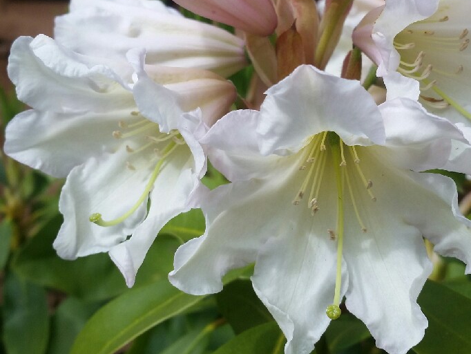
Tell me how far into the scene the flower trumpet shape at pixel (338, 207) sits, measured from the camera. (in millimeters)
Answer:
264 mm
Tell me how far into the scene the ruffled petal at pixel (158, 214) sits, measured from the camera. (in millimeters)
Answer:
250 mm
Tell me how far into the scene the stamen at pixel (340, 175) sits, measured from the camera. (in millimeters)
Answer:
269 mm
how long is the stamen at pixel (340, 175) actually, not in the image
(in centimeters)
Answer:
5.0 cm
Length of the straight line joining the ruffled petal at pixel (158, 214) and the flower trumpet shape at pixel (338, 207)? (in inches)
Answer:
2.1 in
